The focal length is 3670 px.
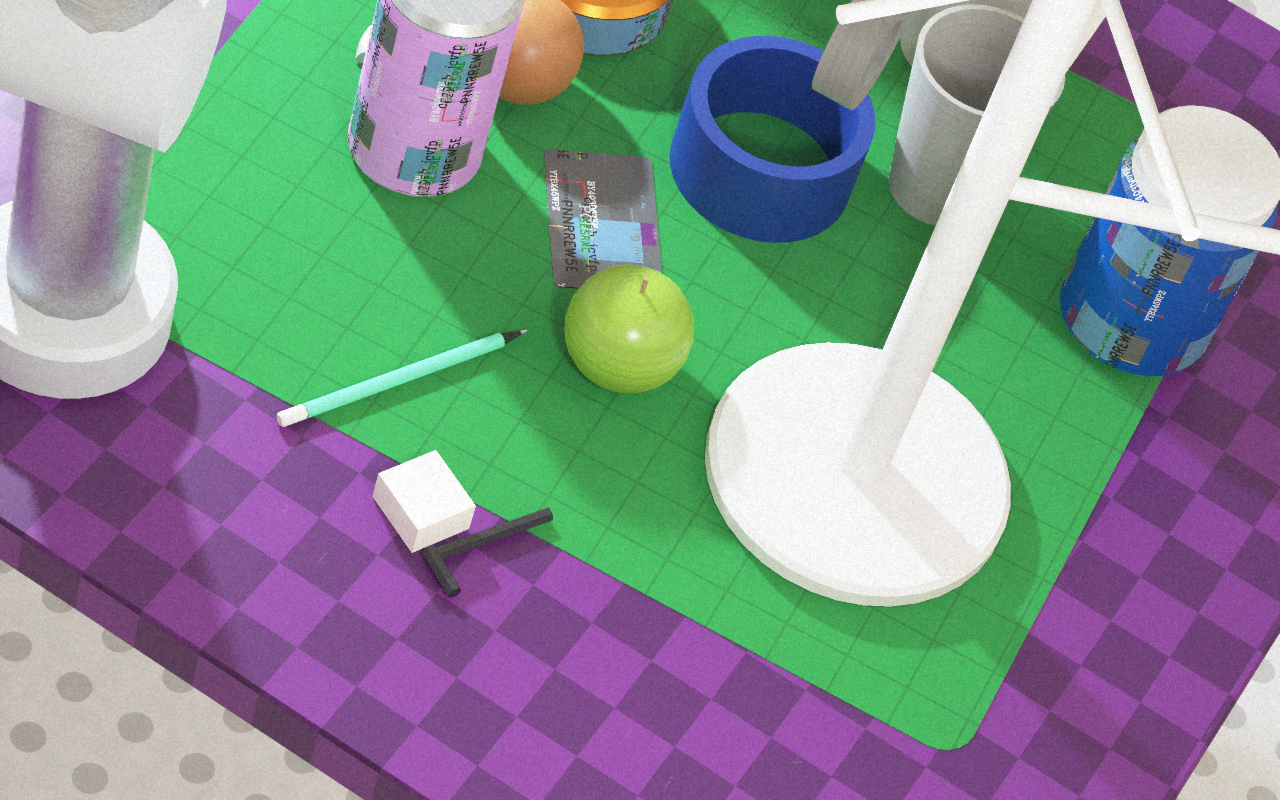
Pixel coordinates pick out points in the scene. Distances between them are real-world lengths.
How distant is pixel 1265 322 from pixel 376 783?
537mm

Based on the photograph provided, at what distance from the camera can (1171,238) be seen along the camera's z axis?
5.610ft

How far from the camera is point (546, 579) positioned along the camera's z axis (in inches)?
64.82

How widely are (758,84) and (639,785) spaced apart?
0.405m

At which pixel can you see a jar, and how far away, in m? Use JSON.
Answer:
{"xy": [1163, 276], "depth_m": 1.729}

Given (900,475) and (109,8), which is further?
(900,475)

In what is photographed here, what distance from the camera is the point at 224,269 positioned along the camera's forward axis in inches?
67.46

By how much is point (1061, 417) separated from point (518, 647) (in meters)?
0.311

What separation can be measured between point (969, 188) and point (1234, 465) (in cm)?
30.2

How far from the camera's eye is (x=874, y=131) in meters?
1.788

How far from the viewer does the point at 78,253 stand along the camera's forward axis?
1597 millimetres

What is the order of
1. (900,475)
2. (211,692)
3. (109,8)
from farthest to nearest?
(900,475) > (211,692) > (109,8)

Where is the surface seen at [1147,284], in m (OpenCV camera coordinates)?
(0.240, -0.055, 1.737)

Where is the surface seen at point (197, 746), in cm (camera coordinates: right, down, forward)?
(-31.6, 24.7, 262.3)

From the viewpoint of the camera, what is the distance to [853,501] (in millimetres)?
1691

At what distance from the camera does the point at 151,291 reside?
5.423ft

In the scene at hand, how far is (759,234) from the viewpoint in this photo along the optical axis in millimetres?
1790
